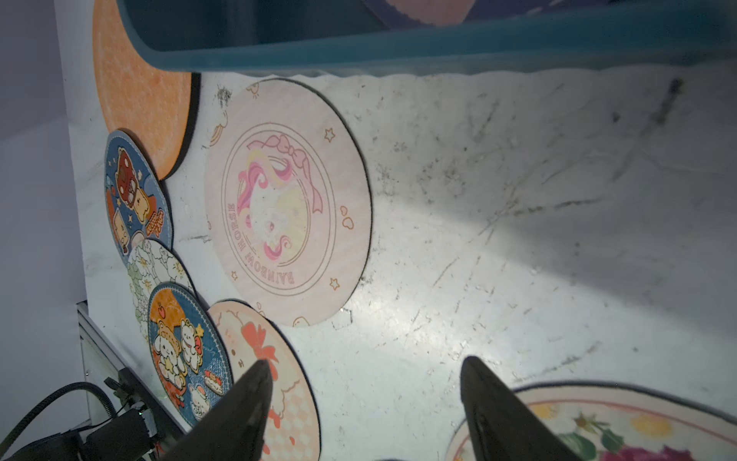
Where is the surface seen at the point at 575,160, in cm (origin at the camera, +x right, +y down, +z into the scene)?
(9.3, -2.7, 11.4)

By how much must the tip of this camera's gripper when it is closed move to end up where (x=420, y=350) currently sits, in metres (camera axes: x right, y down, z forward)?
(0.035, 0.022, 0.067)

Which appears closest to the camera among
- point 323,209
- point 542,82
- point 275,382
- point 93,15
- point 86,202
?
point 542,82

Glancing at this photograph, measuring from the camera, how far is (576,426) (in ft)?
0.41

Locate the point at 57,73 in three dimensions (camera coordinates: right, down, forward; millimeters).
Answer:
(-483, -225, 406)

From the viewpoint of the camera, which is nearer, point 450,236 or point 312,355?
point 450,236

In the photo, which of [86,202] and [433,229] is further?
[86,202]

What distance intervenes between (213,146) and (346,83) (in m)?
0.15

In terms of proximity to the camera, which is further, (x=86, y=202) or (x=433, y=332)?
(x=86, y=202)

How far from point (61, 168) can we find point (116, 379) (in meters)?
0.35

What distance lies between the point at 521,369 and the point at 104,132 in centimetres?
52.1

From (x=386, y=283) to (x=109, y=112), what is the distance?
40.3cm

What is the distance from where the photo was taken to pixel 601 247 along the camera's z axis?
113 millimetres

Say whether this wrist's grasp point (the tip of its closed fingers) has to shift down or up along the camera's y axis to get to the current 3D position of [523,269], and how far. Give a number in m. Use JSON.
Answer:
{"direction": "up", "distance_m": 0.031}

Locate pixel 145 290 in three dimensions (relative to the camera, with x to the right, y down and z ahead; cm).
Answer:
(-29.6, 8.0, 34.9)

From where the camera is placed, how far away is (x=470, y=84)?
0.426ft

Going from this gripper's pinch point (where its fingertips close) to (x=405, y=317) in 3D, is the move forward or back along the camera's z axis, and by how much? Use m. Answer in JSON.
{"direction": "forward", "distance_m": 0.069}

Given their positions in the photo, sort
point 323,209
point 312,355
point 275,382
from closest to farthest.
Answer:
point 323,209 → point 312,355 → point 275,382

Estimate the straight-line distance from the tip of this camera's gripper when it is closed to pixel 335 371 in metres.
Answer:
0.12

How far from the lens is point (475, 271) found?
5.52 inches

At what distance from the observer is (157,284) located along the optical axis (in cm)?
32.8

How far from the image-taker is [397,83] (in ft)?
0.49

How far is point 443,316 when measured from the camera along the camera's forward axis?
15.2 centimetres

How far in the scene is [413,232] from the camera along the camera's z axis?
15.5cm

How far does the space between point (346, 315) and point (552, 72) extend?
0.17 m

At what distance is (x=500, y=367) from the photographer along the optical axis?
14.0cm

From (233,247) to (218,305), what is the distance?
7.0 cm
